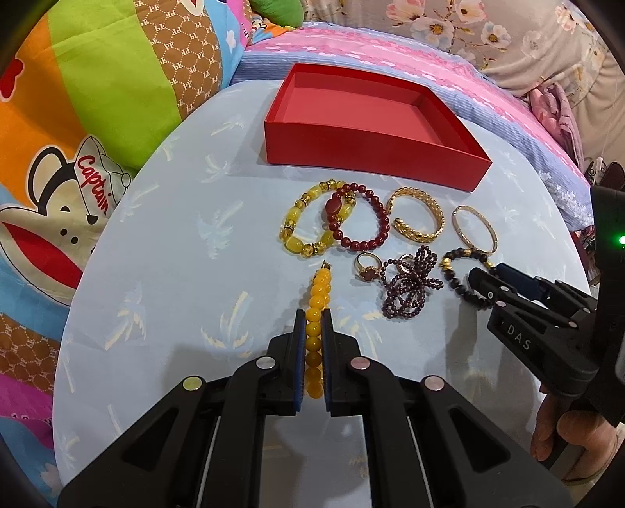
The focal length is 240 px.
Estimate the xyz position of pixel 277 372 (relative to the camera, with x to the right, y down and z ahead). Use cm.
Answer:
(-1.1, 3.8, 6.9)

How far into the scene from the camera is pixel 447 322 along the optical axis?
155 millimetres

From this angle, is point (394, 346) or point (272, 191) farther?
point (272, 191)

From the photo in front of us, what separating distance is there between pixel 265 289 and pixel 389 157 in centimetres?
16.4

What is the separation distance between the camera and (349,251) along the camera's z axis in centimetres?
18.0

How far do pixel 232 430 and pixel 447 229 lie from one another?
224mm

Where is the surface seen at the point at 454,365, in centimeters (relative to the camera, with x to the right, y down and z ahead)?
(10.3, 8.1, 13.8)

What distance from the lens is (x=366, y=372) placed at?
0.216 ft

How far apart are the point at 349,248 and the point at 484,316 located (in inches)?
5.12

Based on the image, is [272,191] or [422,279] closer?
[422,279]

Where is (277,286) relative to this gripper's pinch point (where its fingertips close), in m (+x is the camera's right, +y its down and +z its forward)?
(-0.024, -0.013, 0.031)

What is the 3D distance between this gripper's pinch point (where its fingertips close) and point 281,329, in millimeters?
29

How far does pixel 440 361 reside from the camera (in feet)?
0.459

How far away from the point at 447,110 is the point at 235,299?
364 millimetres

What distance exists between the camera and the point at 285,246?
0.579ft

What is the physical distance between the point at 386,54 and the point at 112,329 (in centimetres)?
80.9

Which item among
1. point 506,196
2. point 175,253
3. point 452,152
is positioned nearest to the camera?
point 175,253

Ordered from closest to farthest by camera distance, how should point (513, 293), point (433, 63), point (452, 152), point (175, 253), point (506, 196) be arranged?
1. point (513, 293)
2. point (175, 253)
3. point (452, 152)
4. point (506, 196)
5. point (433, 63)

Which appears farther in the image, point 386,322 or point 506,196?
point 506,196

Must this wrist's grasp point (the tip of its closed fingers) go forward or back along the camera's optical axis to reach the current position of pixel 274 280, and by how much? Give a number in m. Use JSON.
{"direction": "forward", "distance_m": 0.033}

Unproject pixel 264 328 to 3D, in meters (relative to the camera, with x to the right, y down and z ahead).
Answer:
(-0.030, 0.048, 0.146)

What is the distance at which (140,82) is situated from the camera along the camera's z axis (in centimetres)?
17.6

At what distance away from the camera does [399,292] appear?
6.27 inches

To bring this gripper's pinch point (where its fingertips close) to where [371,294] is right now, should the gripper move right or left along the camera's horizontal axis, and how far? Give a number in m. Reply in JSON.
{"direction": "right", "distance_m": 0.041}

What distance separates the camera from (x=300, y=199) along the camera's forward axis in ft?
0.639

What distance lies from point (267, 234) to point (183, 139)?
0.189m

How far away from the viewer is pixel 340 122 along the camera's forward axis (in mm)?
279
